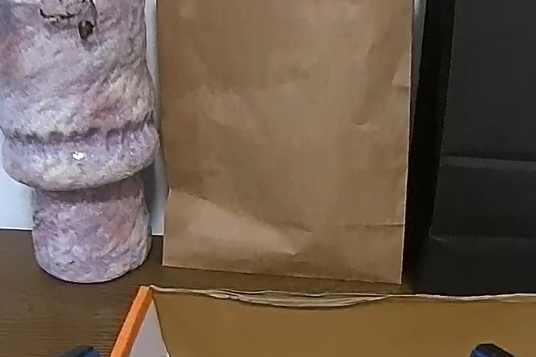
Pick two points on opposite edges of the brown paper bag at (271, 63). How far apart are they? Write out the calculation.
Real span ≈ 20.3 cm
Opposite edges: (158, 59), (409, 68)
Apparent span = √((409 − 158)² + (68 − 59)²) = 251 px
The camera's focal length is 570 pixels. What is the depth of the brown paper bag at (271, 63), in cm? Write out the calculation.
Distance from the camera = focal length × real span ÷ apparent span = 570 × 20.3 ÷ 251 = 46.1 cm
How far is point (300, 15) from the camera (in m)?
0.415
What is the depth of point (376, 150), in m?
0.444
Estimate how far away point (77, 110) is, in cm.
38.6
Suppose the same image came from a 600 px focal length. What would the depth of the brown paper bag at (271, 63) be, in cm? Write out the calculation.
Distance from the camera = focal length × real span ÷ apparent span = 600 × 20.3 ÷ 251 = 48.5 cm
